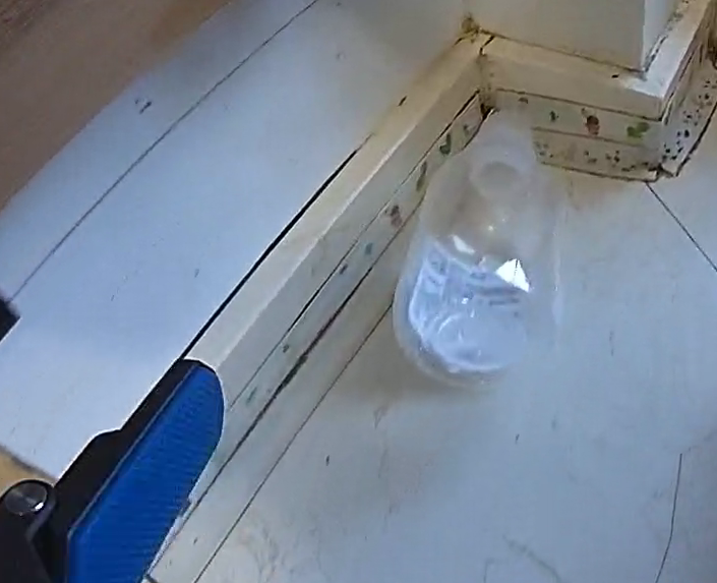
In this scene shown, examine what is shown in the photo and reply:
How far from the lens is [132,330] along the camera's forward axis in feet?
0.63

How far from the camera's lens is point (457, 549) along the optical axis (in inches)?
7.66

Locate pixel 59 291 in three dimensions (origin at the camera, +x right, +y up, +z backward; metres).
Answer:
(-0.085, -0.003, -0.163)

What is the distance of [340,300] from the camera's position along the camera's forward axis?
255 millimetres

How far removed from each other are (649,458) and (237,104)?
0.585 ft

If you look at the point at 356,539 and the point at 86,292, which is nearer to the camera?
the point at 86,292

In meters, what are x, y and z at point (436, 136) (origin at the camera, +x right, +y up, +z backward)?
(0.034, 0.068, -0.270)

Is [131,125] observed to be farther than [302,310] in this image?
No

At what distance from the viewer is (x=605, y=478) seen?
193 millimetres

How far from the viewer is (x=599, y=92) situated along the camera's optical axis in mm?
247

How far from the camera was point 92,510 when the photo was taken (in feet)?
0.26

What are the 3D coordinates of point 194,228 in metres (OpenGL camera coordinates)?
(-0.053, 0.019, -0.197)

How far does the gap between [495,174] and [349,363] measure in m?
0.10

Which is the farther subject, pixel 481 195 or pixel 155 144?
pixel 481 195

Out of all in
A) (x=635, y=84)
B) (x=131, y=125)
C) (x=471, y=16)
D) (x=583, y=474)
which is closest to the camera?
(x=131, y=125)

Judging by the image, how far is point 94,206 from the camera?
163mm

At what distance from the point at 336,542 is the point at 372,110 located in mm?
167

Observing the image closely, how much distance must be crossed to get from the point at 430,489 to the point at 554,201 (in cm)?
13.5

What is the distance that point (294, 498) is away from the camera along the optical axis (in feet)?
0.72

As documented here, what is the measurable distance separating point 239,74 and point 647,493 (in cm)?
18.8

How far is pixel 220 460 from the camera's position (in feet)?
0.74

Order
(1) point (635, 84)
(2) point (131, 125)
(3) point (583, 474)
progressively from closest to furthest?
(2) point (131, 125) < (3) point (583, 474) < (1) point (635, 84)

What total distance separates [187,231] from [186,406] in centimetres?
10.2
